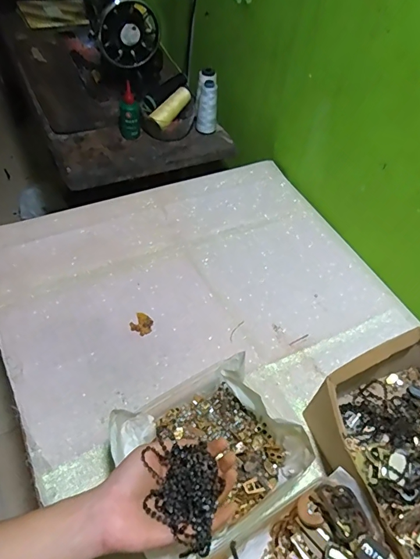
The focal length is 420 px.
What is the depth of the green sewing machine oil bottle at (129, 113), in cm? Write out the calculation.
Edge pixels: (128, 80), (128, 140)
Real size ≈ 13.0 cm
Apparent size = 140 − 80 = 60 px
Distance = focal length × real size ÷ apparent size = 420 × 13.0 ÷ 60 = 91.0 cm
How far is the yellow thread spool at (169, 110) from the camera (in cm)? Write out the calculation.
Edge pixels: (155, 123), (190, 91)
Real size ≈ 10.3 cm
Apparent size = √((190 − 155)² + (123 − 91)²) = 47 px
Distance = focal length × real size ÷ apparent size = 420 × 10.3 ÷ 47 = 92.0 cm
